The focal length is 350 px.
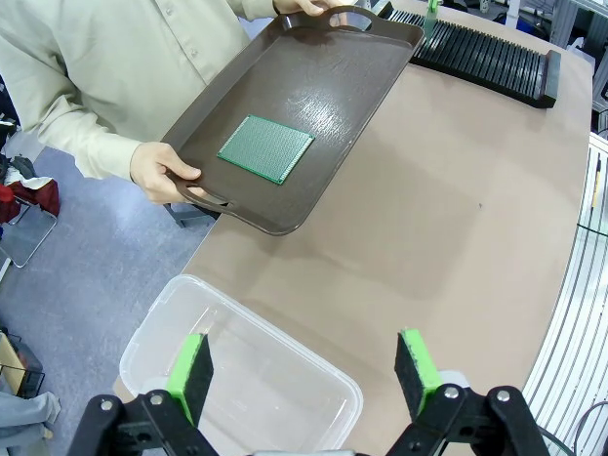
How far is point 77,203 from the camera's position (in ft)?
6.438

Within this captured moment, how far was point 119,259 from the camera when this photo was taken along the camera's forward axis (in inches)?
67.21

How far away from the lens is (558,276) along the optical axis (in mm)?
466

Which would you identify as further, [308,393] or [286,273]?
[286,273]

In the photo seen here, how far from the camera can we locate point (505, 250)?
19.89 inches

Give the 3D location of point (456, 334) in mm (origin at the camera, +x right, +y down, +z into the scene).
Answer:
(226, 157, 474)

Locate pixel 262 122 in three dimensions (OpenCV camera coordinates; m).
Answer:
(-0.061, -0.153, 0.493)

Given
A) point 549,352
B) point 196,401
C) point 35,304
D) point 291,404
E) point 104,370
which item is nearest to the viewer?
point 196,401

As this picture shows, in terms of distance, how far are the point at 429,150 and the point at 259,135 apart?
1.042 feet

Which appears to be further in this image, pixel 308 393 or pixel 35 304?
pixel 35 304

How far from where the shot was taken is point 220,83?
532 mm

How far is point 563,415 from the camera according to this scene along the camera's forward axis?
47.2 cm

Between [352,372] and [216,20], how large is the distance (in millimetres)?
623

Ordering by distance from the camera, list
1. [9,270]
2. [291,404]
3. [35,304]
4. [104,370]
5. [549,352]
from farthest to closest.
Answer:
[9,270], [35,304], [104,370], [549,352], [291,404]

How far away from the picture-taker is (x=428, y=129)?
626 millimetres

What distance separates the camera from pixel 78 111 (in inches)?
19.24

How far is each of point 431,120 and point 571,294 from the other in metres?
0.453

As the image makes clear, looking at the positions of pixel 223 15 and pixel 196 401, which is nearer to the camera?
pixel 196 401

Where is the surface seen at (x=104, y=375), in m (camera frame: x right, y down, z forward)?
(-0.986, 0.727, 1.448)

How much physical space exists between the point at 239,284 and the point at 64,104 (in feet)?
1.417

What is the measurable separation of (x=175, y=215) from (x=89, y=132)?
1230 millimetres

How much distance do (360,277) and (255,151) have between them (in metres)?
0.248

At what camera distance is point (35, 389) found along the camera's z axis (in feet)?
4.698
